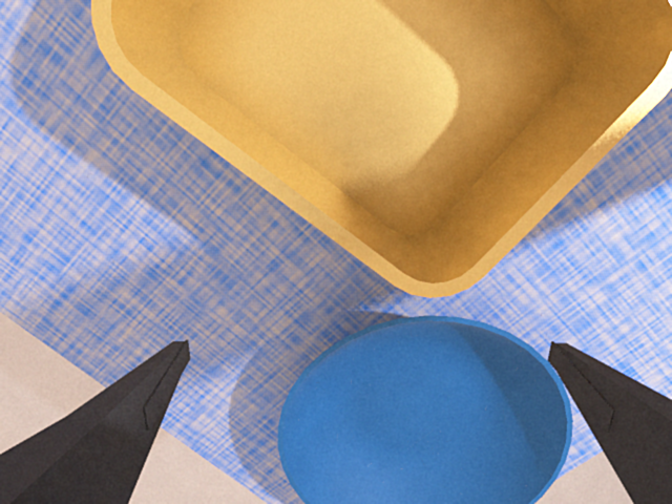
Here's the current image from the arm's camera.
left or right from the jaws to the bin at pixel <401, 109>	right
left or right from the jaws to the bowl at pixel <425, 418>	right
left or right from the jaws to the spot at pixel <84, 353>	left
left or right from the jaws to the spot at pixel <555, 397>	right
